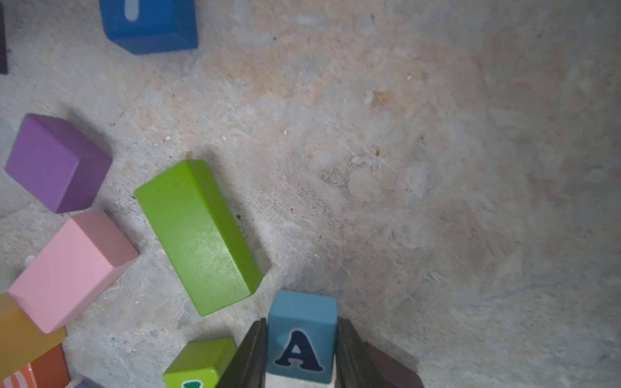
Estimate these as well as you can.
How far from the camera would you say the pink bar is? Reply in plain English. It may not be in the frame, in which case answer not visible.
Depth: 108 millimetres.
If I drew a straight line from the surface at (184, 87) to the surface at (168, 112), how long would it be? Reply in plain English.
13 millimetres
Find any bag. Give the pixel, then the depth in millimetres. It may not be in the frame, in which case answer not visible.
not visible
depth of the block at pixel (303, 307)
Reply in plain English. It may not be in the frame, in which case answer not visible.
Estimated at 90 millimetres.
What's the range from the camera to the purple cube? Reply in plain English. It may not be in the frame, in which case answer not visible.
That's 98 millimetres.
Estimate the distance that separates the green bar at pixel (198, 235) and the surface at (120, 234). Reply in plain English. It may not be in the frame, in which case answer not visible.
~55 millimetres
